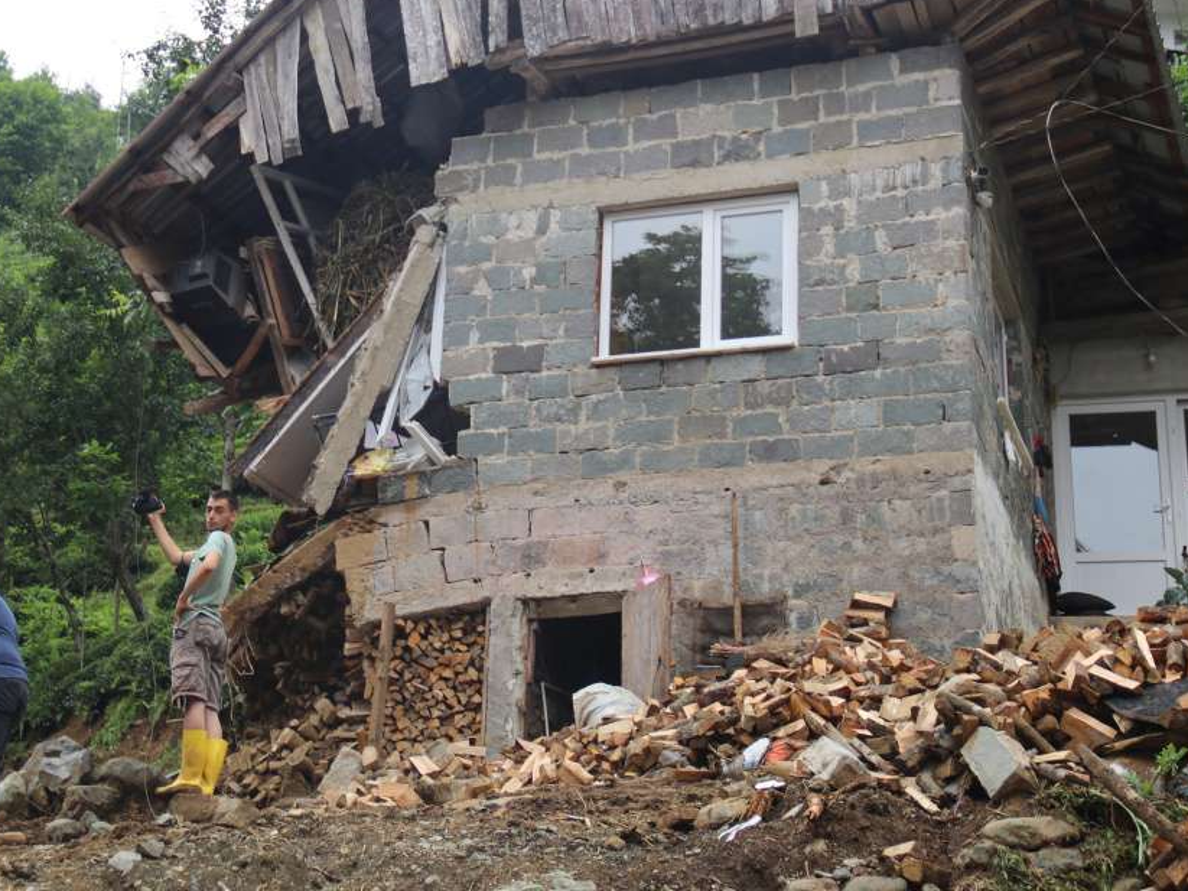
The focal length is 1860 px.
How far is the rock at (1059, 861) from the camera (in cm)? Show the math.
Endpoints: (1028, 860), (1085, 860)
Real size ≈ 23.2 cm
Size in pixels = 1085 - 1028 = 57 px
Depth = focal length · real size / size in pixels = 1860 · 23.2 / 57 = 757.1 cm
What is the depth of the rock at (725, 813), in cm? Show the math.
Endpoints: (695, 816), (749, 809)
Real size ≈ 25.6 cm
Size in pixels = √((749 - 695)² + (816 - 809)²) = 54 px
Depth = focal length · real size / size in pixels = 1860 · 25.6 / 54 = 881.8 cm
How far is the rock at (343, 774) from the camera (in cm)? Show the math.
Endpoints: (358, 750), (328, 802)
Real size ≈ 38.0 cm
Size in pixels = √((358 - 328)² + (802 - 750)²) = 60 px
Depth = focal length · real size / size in pixels = 1860 · 38.0 / 60 = 1178.0 cm
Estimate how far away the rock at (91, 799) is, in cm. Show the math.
Endpoints: (63, 797), (121, 801)
Real size ≈ 35.5 cm
Size in pixels = √((121 - 63)² + (801 - 797)²) = 58 px
Depth = focal length · real size / size in pixels = 1860 · 35.5 / 58 = 1138.4 cm
